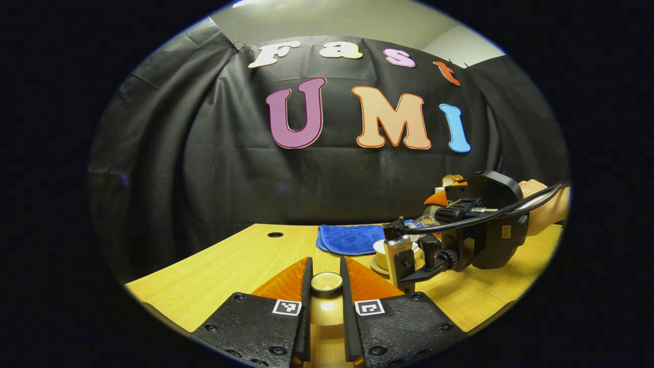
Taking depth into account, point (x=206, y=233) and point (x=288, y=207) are 15 inches apart.
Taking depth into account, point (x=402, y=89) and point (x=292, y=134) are 22 inches apart.
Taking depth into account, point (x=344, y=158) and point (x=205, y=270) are 22 inches apart.
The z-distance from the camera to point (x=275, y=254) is 13 inches.
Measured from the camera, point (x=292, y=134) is 22 inches away.
